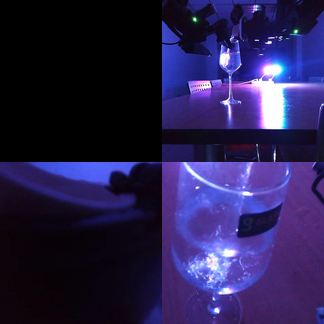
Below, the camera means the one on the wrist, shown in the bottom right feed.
Measured against the claw, the dark sticker at <258, 221> lies right.
In the wrist camera image, the vertical offset of the dark sticker at <258, 221> from the gripper's pointing line is 3.2 cm up.
